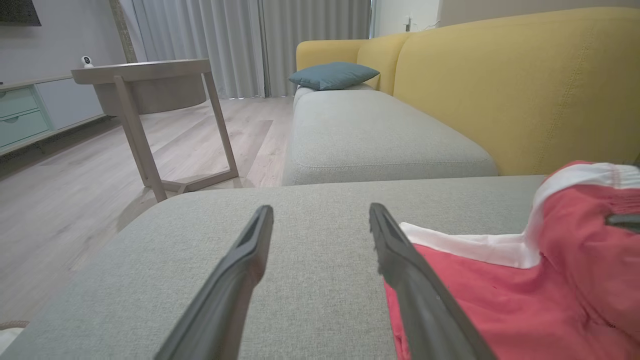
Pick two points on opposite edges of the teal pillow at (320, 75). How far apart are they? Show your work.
Physical span ~ 63.2 cm
Edge pixels: (289, 77), (378, 74)
Apparent span = sqrt((378 - 289)**2 + (77 - 74)**2) = 89 px
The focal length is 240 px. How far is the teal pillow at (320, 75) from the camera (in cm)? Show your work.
Distance = focal length * physical span / apparent span = 240 * 63.2 / 89 = 170.4 cm
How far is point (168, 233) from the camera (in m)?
0.330
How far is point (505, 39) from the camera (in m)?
0.648
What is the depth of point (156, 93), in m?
0.792
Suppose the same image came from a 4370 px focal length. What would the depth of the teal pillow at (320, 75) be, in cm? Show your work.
Distance = focal length * physical span / apparent span = 4370 * 63.2 / 89 = 3103.2 cm
